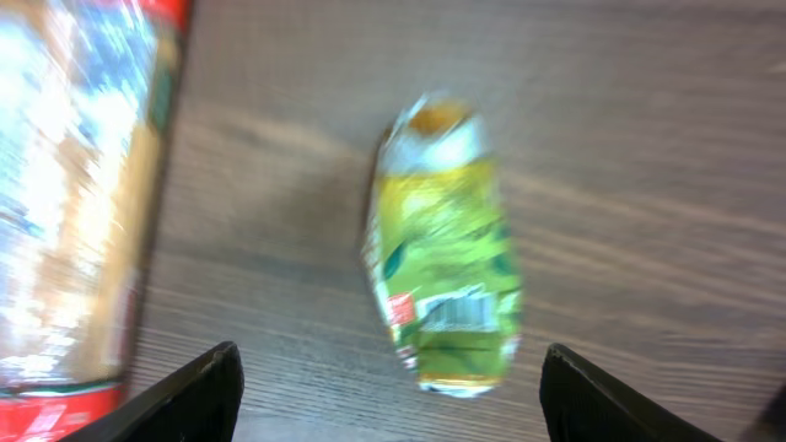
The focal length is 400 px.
Is the gripper to the left of the packet at <437, 249> in the image?
[A] Yes
[B] No
A
how far till the fingertips are even with the packet at <437, 249>
[A] 20mm
[B] 83mm
[C] 40mm
B
